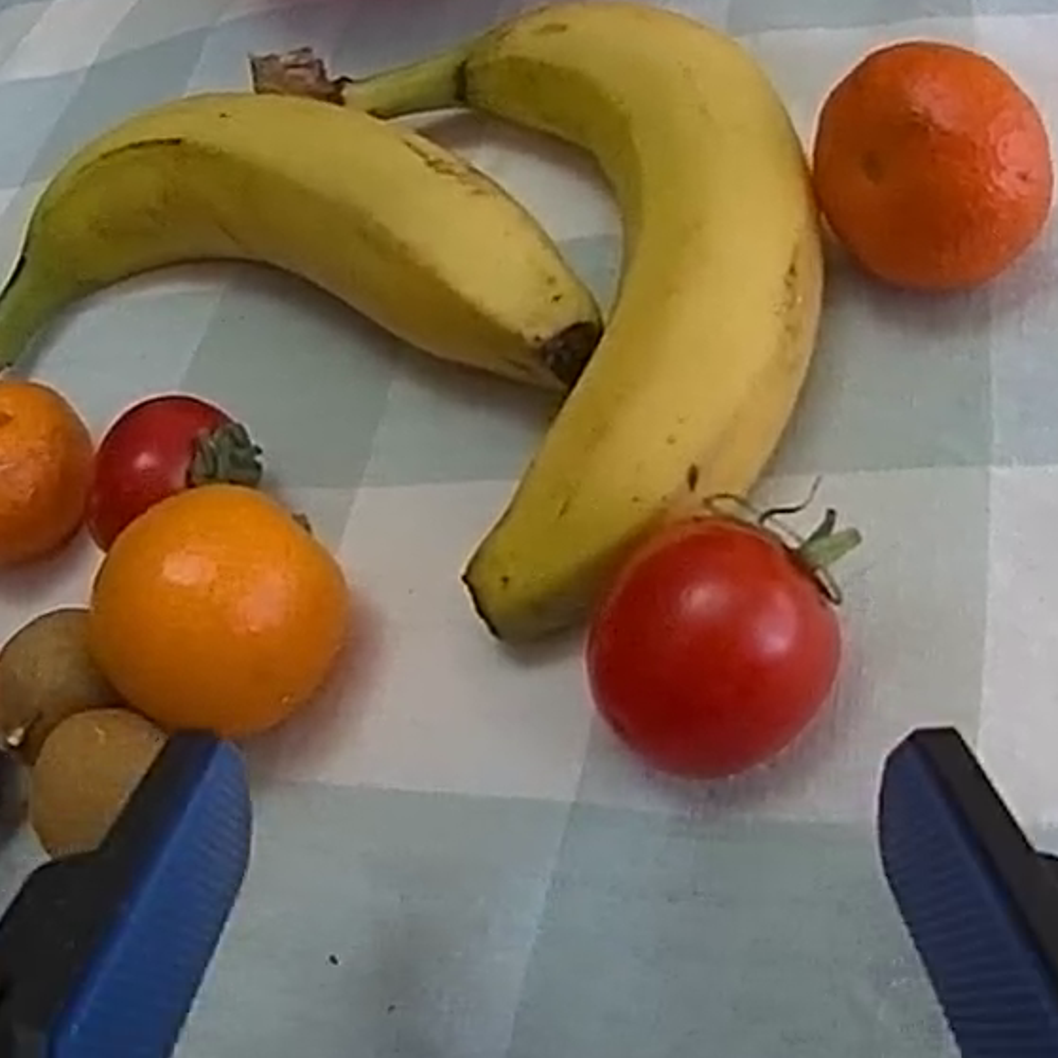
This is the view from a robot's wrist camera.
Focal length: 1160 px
Input: To guard the banana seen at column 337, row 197 against a sideways collision with the tomato seen at column 716, row 625, on which side of the banana should a bumper go, right or left?
Output: right
Input: Should I tell a person facing the camera to turn to their right from the banana to find the tomato seen at column 716, row 625?
Output: no
Input: At a constant speed, which of the tomato seen at column 716, row 625 or the banana would the camera reach sooner if heading straight for it?
Output: the tomato
Input: If the banana and the tomato seen at column 716, row 625 were towed in a line straight toward the camera, would the tomato seen at column 716, row 625 be in front?
Output: yes
